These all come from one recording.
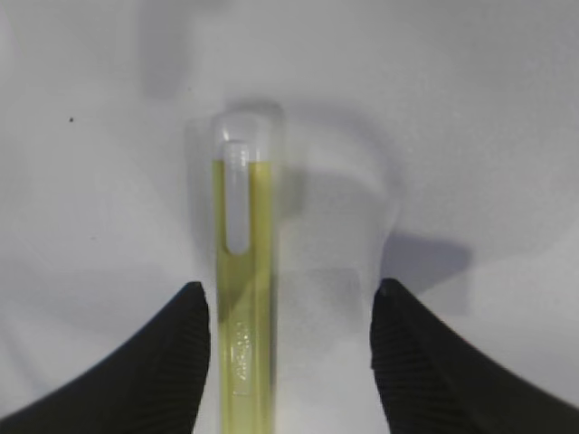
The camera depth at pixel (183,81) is 4.8 inches.
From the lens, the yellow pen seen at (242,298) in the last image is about 5.2 inches away.
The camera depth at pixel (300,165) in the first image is 4.8 inches.
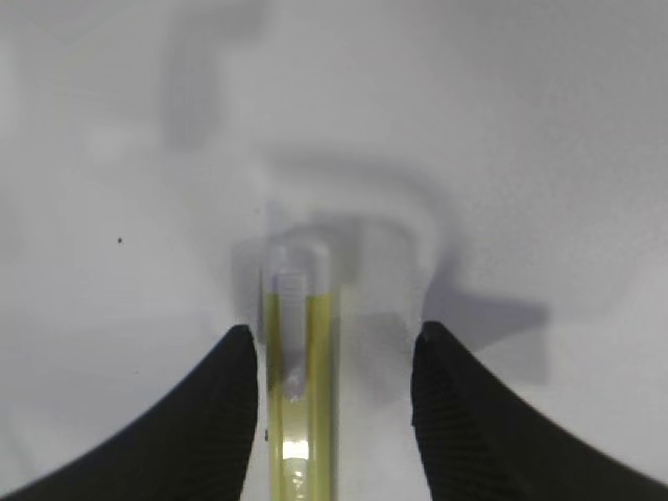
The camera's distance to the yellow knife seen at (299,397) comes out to 5.0 inches.
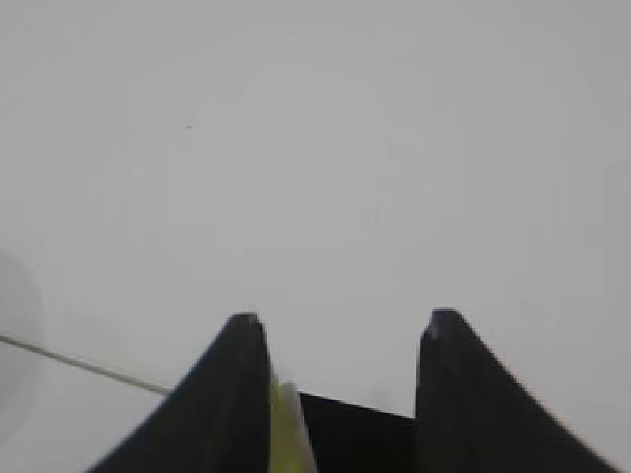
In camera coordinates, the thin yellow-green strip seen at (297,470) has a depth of 6.8 inches.
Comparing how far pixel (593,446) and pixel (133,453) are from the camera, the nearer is pixel (133,453).
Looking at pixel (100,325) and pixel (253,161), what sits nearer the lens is pixel (100,325).
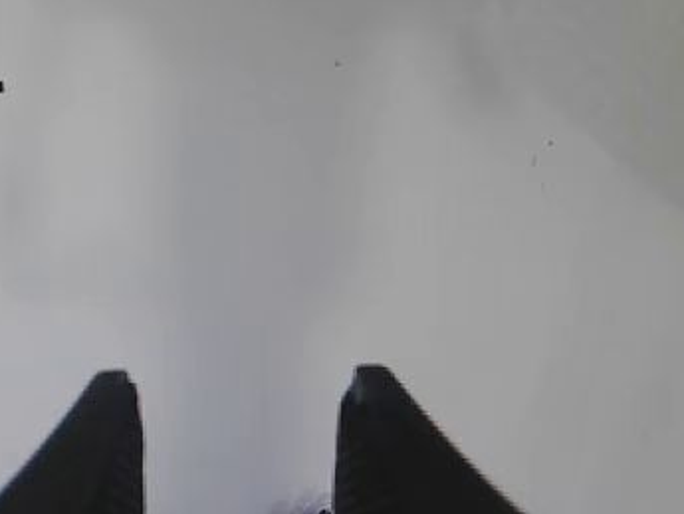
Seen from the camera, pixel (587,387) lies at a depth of 13.9 inches.
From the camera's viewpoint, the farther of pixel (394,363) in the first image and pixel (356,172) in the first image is pixel (356,172) in the first image.
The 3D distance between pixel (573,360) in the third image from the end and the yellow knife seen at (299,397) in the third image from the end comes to 2.6 inches.
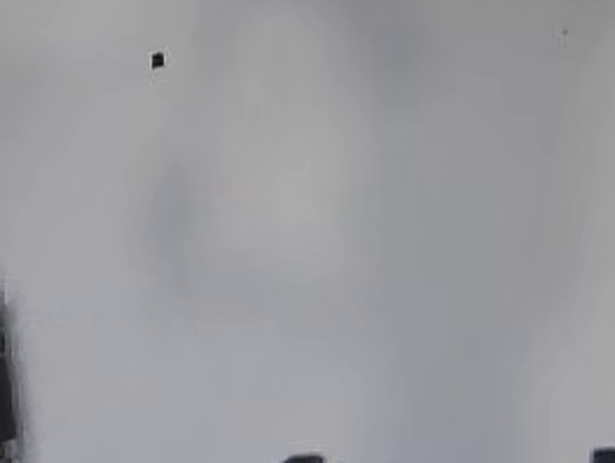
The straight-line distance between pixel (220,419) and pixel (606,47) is 6.5 inches.
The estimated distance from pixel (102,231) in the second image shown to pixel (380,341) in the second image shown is 3.1 inches.
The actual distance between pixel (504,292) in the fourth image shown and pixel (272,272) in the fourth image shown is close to 3.3 inches.
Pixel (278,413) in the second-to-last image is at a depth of 13.8 inches.
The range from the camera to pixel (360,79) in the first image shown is 4.5 inches.
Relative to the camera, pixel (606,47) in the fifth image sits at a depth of 13.5 inches.
